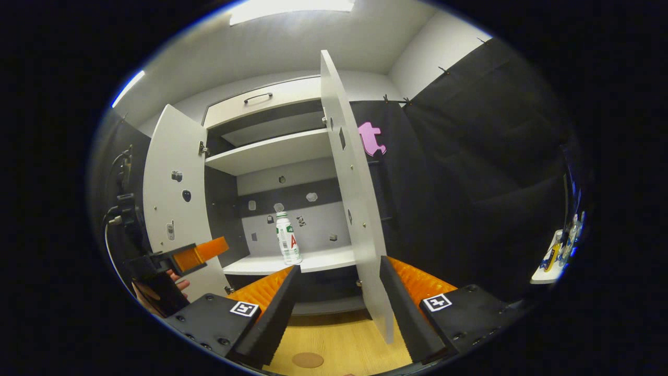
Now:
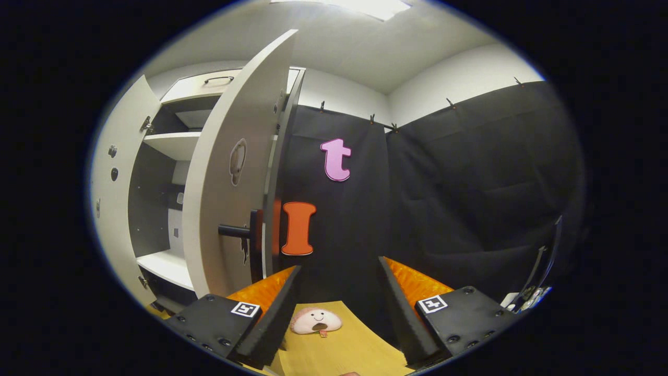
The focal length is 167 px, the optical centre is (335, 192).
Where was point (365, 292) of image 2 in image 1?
[430, 250]
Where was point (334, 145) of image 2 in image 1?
[364, 128]
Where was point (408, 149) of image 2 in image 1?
[426, 116]
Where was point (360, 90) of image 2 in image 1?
[361, 75]
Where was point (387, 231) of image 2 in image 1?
[434, 189]
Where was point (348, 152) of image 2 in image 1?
[378, 131]
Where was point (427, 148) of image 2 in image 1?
[441, 111]
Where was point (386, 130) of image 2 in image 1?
[401, 105]
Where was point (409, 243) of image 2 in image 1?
[455, 195]
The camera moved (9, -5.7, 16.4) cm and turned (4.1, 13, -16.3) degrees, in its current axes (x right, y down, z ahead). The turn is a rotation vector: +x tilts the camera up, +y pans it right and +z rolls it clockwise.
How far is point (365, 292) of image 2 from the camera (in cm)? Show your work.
In image 1: (430, 250)
Lens distortion: too large to triangulate
Depth ≈ 92.6 cm
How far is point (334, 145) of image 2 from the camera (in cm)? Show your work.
In image 1: (364, 128)
Lens distortion: too large to triangulate
Depth ≈ 103.3 cm
